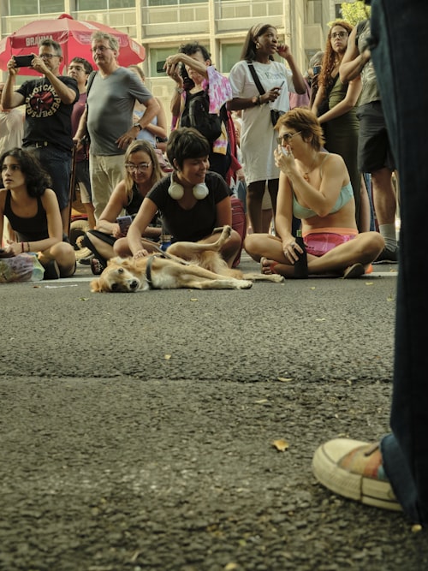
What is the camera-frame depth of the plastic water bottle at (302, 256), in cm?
621.9
